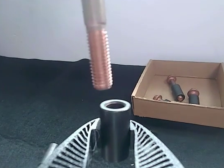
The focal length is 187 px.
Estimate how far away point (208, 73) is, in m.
0.380
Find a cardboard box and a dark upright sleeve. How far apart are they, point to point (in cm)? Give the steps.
Cardboard box: at (178, 110), depth ≈ 28.7 cm
Dark upright sleeve: at (115, 133), depth ≈ 11.6 cm
Offset in the image plane ≈ 9.4 cm
Depth offset = 28.7 - 11.6 = 17.1 cm
Distance = √(offset in the image plane² + depth offset²) = √(9.4² + 17.1²) = 19.5 cm
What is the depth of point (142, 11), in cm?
40.4
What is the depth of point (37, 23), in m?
0.505
